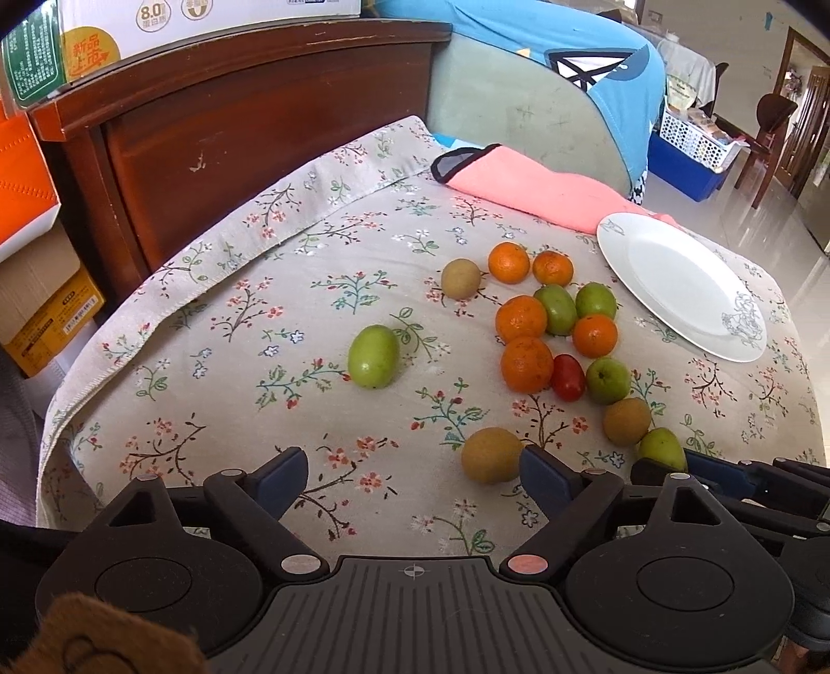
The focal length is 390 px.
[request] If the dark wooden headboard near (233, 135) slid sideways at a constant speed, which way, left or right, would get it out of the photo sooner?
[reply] Left.
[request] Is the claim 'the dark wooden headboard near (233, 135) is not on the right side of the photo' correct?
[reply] Yes.
